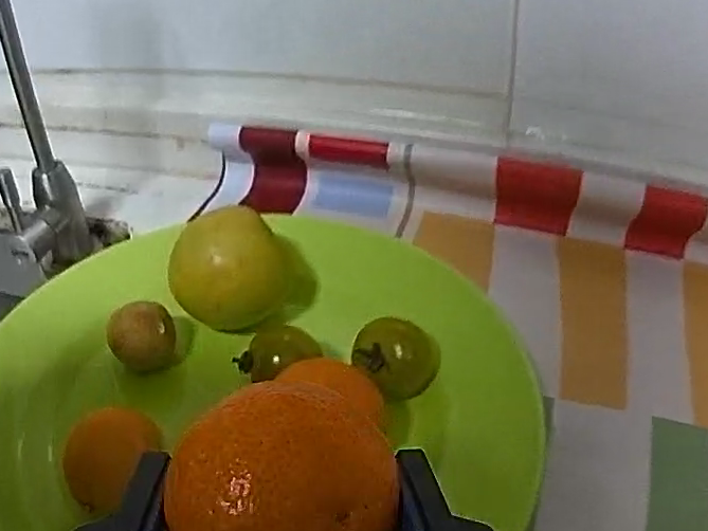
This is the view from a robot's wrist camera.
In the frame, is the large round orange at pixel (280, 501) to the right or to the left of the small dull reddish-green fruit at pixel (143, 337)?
right
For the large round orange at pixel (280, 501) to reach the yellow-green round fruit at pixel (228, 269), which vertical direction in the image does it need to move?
up
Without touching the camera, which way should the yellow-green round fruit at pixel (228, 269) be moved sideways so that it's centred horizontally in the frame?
right
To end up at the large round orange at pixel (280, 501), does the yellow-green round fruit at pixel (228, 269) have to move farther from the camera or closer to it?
closer
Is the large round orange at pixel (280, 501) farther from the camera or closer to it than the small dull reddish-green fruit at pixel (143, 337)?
closer
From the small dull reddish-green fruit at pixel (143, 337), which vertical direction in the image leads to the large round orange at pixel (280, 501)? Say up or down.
down
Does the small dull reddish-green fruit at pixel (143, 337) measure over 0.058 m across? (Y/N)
N.
